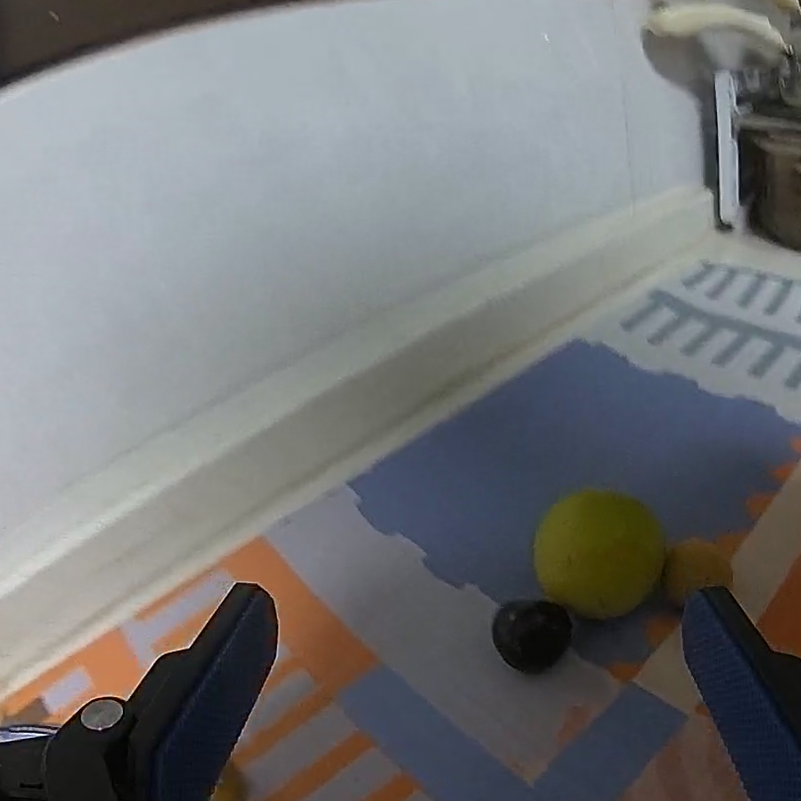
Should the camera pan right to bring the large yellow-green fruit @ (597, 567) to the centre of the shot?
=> yes
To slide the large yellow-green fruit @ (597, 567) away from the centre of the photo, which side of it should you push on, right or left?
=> left
